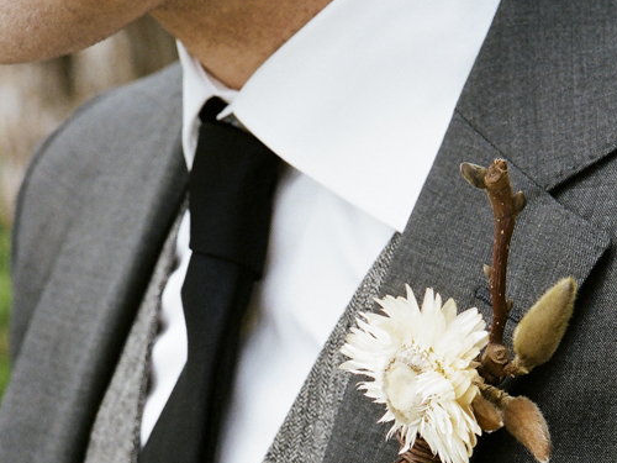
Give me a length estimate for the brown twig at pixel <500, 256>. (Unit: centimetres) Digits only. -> 7.4
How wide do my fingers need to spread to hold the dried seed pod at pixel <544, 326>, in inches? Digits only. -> 0.6
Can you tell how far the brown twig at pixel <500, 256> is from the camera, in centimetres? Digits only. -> 50.8
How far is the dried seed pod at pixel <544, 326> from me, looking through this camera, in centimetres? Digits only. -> 50.9
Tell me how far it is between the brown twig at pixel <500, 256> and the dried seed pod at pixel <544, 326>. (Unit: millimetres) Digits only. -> 28
